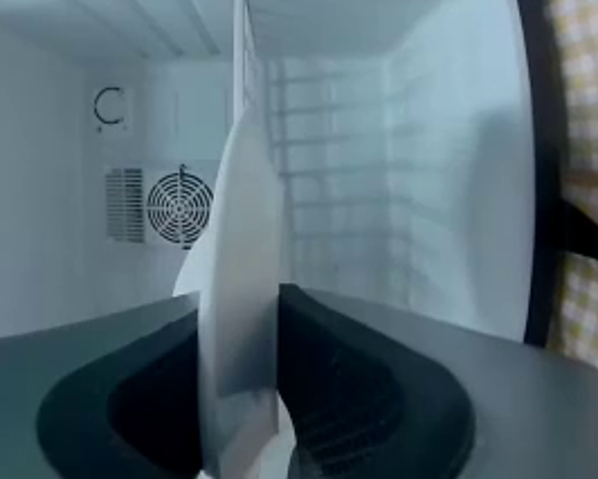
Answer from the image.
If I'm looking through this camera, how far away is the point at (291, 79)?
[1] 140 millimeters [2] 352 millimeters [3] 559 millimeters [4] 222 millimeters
2

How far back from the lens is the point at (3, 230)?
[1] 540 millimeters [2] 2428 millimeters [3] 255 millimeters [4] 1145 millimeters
3

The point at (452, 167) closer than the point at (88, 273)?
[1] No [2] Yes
2

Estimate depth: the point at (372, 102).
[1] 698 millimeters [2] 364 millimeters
2

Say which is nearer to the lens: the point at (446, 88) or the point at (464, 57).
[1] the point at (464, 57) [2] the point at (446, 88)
1

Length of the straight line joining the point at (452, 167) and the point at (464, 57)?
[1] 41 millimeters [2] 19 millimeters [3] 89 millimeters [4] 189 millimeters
3

